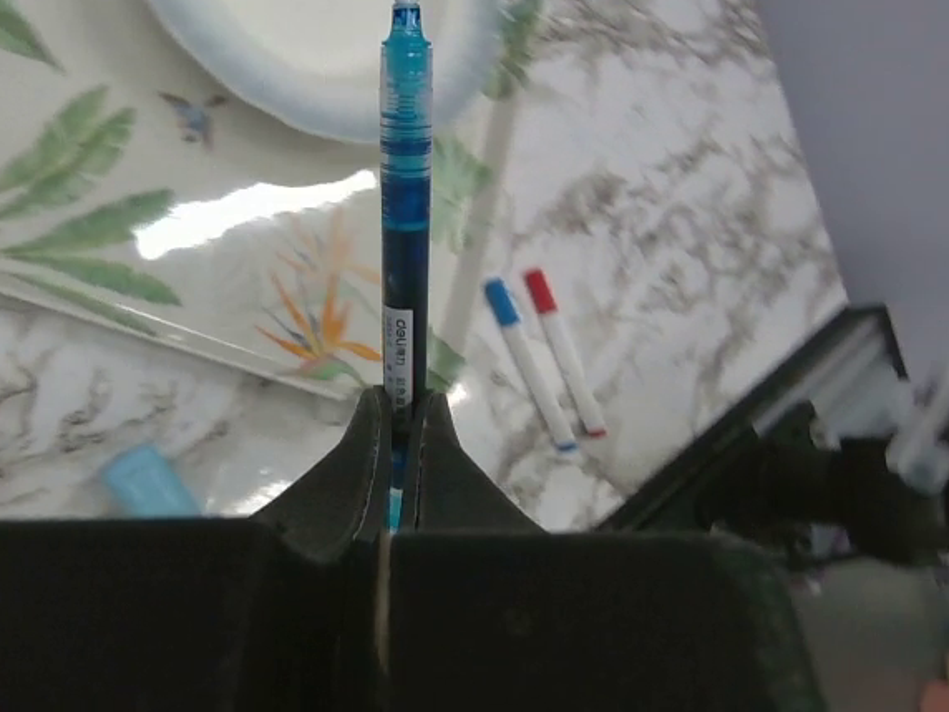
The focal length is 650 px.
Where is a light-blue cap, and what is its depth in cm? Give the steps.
Location: (496, 292)
Opposite edges: (490, 280), (512, 325)
Size in the image = √((512 - 490)² + (325 - 280)²) = 50 px
True size ≈ 3.1 cm
Distance = focal length · true size / size in the image = 650 · 3.1 / 50 = 40.3 cm
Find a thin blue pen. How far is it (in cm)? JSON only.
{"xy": [405, 52], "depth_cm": 10.9}
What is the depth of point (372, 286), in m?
0.356
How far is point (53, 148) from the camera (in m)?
0.275
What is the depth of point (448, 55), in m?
0.356
